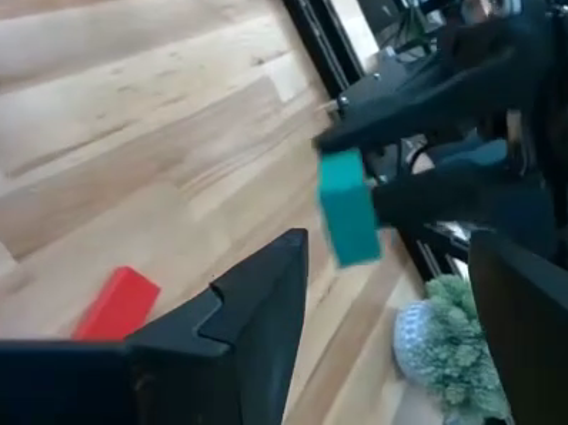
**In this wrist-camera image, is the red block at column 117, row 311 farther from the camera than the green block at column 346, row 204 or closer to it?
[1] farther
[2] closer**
[1] farther

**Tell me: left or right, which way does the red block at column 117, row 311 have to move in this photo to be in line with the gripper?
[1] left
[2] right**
[2] right

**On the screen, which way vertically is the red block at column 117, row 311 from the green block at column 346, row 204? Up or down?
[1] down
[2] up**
[1] down

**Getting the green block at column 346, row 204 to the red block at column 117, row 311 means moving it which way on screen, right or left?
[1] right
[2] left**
[2] left

